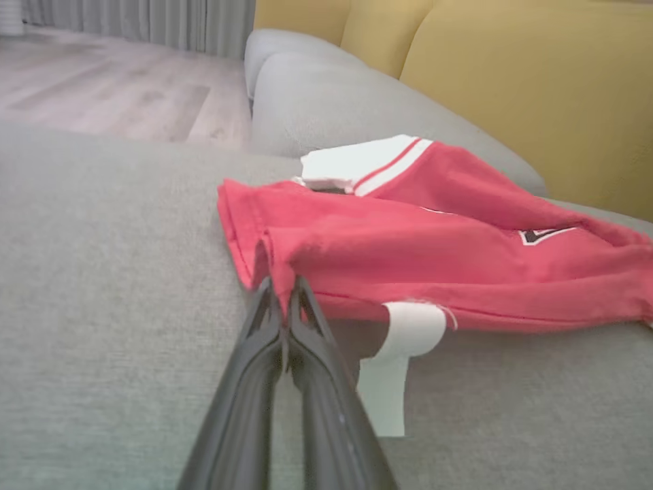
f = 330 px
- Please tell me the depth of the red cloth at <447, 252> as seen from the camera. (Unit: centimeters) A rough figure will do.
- About 18 centimeters.
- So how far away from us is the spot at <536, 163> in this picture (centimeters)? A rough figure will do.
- About 80 centimeters.
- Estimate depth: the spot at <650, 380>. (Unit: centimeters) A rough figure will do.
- About 20 centimeters.
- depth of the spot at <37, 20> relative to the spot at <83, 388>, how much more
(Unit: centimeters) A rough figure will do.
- About 253 centimeters.
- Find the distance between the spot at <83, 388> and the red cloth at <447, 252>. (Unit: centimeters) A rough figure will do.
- About 17 centimeters.
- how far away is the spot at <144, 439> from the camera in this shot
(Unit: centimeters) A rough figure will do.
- About 11 centimeters.
